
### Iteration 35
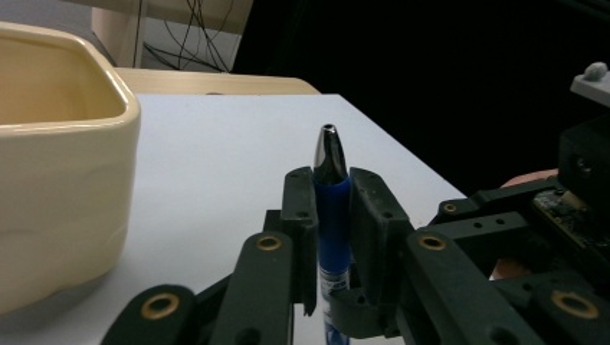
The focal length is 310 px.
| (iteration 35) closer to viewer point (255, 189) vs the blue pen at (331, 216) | the blue pen at (331, 216) |

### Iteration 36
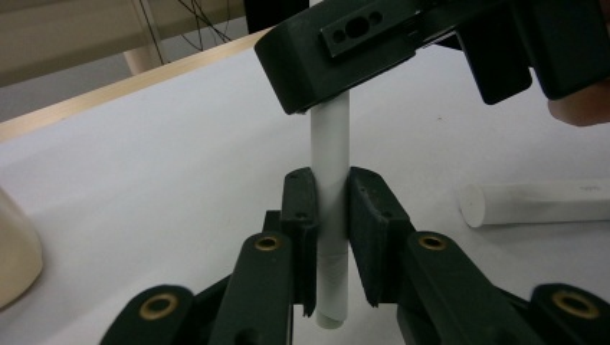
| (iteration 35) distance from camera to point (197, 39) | 191.0 centimetres |

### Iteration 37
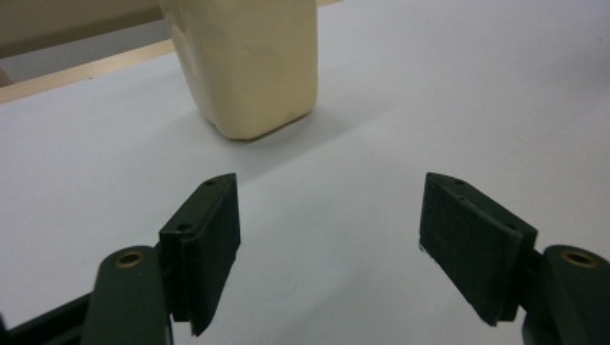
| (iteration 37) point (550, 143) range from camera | 21.8 centimetres |
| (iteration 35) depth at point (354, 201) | 9.5 centimetres |
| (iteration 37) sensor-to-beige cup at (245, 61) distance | 18.2 centimetres |
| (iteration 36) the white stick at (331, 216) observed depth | 9.5 centimetres |
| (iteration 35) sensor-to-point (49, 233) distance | 13.1 centimetres |
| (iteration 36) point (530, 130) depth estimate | 26.5 centimetres |
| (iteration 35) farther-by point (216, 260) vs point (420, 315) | 15.4 centimetres |
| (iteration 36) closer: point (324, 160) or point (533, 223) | point (324, 160) |
